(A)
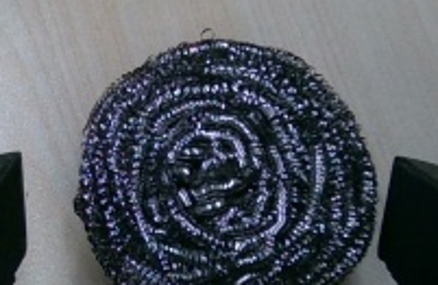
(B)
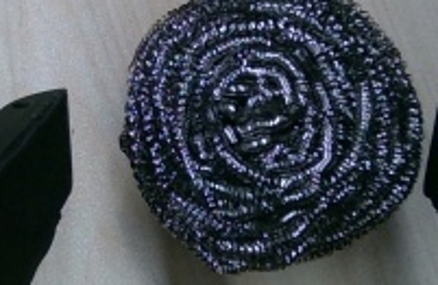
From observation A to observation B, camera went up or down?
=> down
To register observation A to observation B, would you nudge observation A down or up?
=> up
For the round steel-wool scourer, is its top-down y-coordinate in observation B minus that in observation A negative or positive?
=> negative
